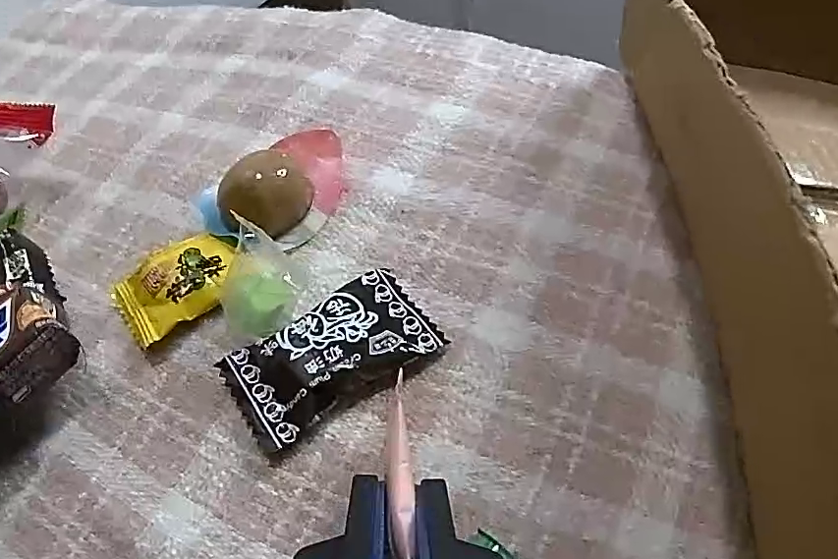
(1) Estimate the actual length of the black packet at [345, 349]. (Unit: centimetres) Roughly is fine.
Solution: about 5 cm
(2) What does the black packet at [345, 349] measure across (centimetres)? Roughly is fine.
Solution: about 2 cm
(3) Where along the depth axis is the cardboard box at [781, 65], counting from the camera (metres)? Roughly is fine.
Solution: about 0.19 m
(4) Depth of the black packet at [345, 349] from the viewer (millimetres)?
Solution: about 138 mm
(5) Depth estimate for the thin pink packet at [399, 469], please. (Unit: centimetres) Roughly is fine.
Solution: about 12 cm
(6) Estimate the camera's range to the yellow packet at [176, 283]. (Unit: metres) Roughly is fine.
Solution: about 0.15 m
